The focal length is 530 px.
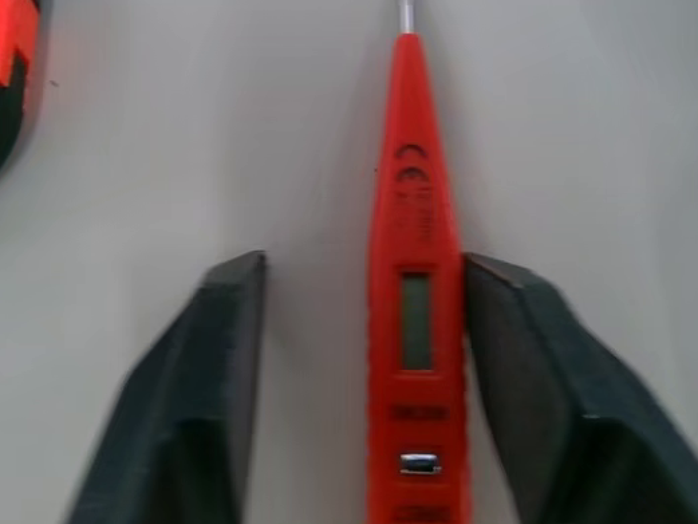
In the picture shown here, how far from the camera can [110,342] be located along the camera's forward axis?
0.096m

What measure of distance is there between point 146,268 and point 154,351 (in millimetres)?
32

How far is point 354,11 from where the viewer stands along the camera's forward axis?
108mm

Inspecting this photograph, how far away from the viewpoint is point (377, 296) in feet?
0.318

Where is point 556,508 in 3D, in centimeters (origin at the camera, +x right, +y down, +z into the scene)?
(2.7, 3.2, 7.1)

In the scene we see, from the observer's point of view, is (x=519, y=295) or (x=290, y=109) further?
(x=290, y=109)

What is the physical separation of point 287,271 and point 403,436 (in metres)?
0.035

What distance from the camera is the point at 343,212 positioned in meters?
0.098

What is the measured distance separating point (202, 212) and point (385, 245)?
0.116 feet

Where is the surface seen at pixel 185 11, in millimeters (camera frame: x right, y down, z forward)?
(-34, -53, 107)

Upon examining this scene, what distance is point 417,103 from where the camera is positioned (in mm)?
98

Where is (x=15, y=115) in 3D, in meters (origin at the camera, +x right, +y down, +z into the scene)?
(-0.067, -0.029, 0.100)

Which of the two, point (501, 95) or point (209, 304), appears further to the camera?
point (501, 95)

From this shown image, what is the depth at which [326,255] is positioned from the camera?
0.097 metres

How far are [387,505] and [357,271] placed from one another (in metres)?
0.040

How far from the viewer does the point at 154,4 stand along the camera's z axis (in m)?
0.107

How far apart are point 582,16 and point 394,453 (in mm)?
95

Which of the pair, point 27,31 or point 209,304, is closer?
point 209,304

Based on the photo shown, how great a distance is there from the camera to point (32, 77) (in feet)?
0.340

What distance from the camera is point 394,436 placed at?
91 mm

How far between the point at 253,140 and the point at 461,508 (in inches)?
2.98
